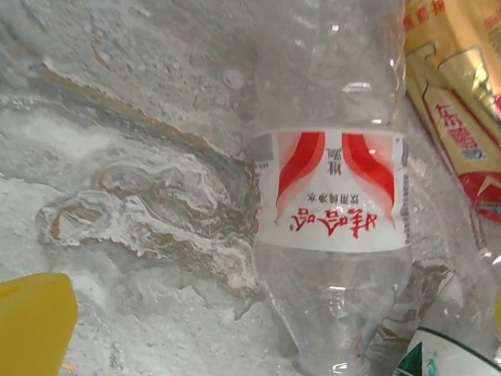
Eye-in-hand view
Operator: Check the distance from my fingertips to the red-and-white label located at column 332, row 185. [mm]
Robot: 72
